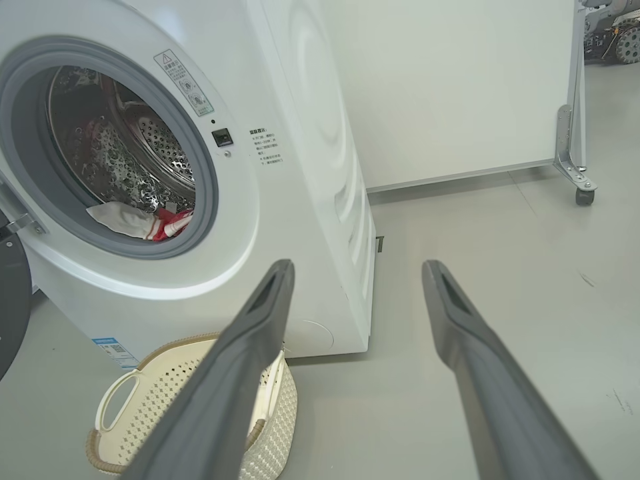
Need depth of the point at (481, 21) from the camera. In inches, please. I'd say 27.9 inches.
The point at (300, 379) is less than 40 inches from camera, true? Yes
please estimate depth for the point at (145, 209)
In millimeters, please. The depth is 609 millimeters.
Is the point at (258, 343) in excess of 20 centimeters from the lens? No
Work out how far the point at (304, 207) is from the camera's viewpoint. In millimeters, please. Somewhere near 425 millimeters.
